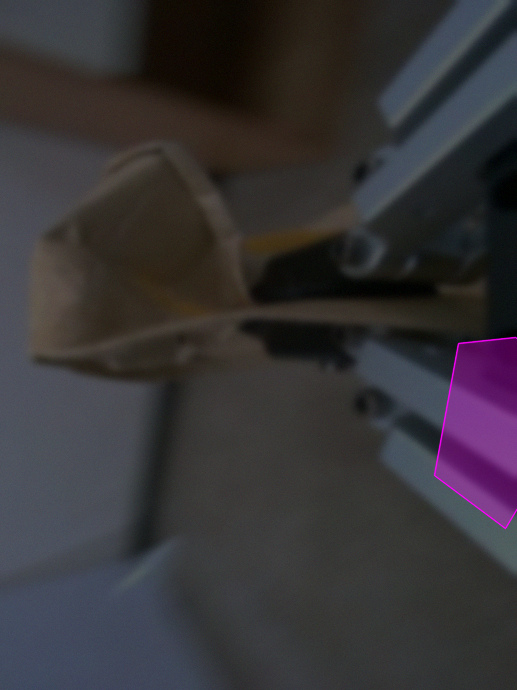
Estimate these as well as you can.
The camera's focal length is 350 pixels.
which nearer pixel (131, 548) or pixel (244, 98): pixel (244, 98)
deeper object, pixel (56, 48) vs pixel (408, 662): pixel (408, 662)
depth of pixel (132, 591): 969 mm
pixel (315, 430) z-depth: 603 mm
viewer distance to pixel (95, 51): 403 mm
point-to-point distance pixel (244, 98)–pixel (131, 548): 1197 mm
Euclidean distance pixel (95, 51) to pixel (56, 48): 33 mm
